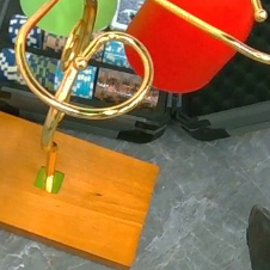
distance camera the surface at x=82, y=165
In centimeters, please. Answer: about 54.1 cm
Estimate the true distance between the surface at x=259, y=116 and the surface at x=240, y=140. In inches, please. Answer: about 4.3 in
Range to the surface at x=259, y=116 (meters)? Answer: about 0.527 m
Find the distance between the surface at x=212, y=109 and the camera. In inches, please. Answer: about 22.3 in
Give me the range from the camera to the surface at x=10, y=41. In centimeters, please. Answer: about 56.3 cm
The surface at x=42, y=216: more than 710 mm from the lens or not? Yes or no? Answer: no
